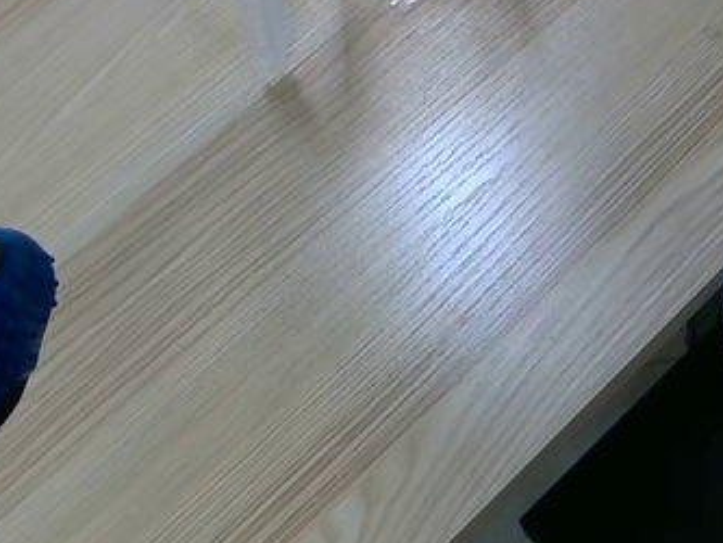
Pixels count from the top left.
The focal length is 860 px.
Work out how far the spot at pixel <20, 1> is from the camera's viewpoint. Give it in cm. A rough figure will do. 47
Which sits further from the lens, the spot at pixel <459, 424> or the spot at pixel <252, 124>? spot at pixel <252, 124>
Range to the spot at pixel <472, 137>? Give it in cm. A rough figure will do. 35
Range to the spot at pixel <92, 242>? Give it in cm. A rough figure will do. 37
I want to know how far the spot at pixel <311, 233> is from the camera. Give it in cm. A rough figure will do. 34
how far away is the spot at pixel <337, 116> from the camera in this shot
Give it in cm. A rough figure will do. 37
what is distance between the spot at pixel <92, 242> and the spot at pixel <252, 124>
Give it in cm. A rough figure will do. 9
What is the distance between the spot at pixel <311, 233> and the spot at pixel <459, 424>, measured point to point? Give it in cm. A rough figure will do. 10
